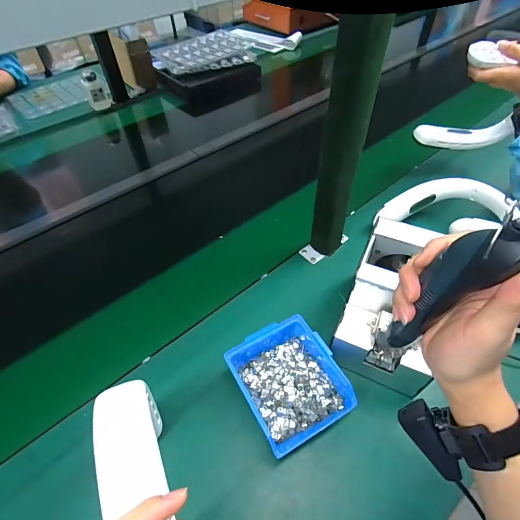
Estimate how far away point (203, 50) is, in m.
1.233
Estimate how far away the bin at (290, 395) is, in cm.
42.4
